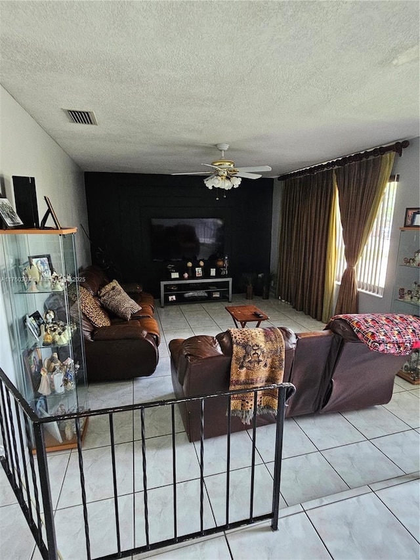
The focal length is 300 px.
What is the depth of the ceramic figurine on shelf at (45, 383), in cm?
215.2
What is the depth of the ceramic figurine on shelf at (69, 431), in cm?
223.5
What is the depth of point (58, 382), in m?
2.211
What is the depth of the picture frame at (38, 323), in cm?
213.9
